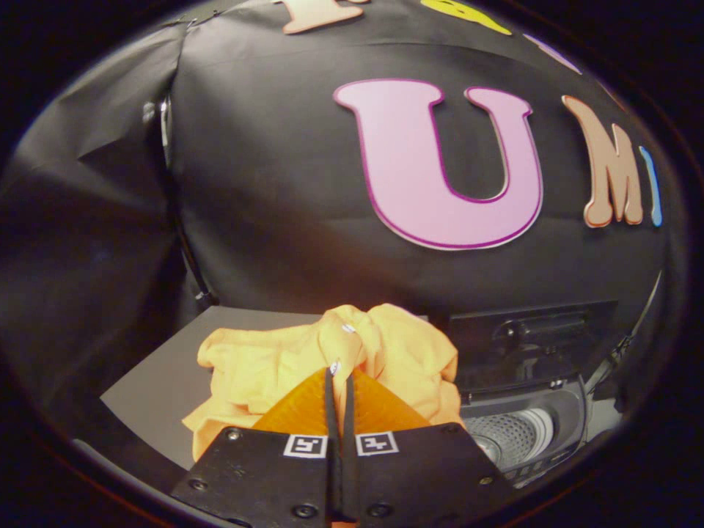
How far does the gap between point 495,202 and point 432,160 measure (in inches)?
5.29

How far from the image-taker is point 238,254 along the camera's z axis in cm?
46.8

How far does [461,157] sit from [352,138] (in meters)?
0.184

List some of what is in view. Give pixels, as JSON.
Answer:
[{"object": "orange garment", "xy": [314, 359]}, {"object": "washing machine", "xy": [527, 411]}]

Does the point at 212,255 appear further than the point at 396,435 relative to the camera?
Yes

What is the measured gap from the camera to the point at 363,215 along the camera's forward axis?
0.399 meters

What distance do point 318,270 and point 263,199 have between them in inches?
7.46

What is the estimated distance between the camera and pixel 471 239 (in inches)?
14.84

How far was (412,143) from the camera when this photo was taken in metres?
0.335

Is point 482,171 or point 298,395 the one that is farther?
point 482,171

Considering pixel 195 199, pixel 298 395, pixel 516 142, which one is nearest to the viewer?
pixel 298 395

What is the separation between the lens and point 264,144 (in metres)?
0.367

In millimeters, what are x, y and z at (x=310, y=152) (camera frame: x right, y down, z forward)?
(-69, -221, 367)

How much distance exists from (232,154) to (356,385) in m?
0.480

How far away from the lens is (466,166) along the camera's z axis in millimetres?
337

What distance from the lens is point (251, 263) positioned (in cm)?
47.2

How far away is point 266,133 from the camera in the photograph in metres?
0.358

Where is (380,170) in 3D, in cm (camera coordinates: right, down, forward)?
(4.8, -17.4, 36.2)
